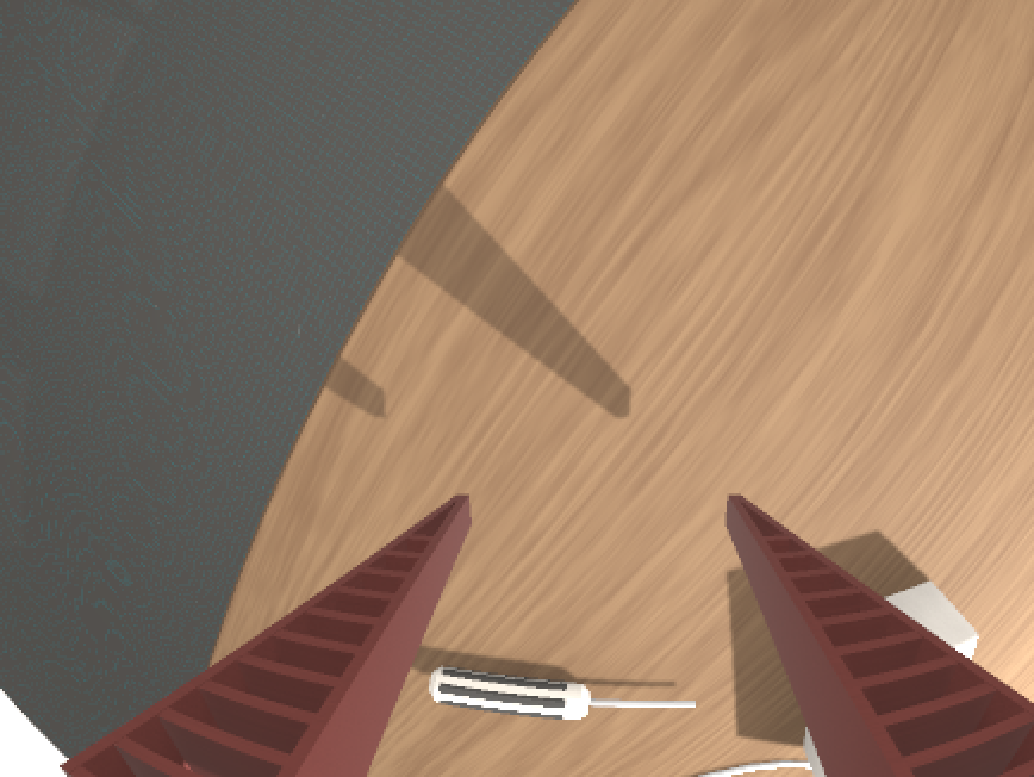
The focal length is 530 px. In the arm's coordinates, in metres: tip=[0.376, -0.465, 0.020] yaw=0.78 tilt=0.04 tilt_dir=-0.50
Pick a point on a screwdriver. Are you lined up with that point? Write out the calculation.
Screwdriver: pixel (525, 694)
Where the gripper would land: (597, 473)
Gap right in the image ≈ -0.029 m
Gap up in the image ≈ -0.101 m
Image right, in the arm's axes = (cos(yaw), sin(yaw)) = (cos(0.78), sin(0.78)) = (0.711, 0.703)
Image up, in the arm's axes = (-sin(yaw), cos(yaw)) = (-0.703, 0.711)
Move = gap right × image right + gap up × image up = -0.029 × (0.711, 0.703) + (-0.101) × (-0.703, 0.711) = (0.050, -0.092) m
Target = tip + move = (0.376, -0.465) + (0.050, -0.092) = (0.426, -0.557) m
Distance to move = √(0.050² + (-0.092)²) = 0.105 m
Lined up (within 0.02 m)? 0.105 ≥ 0.02, so no
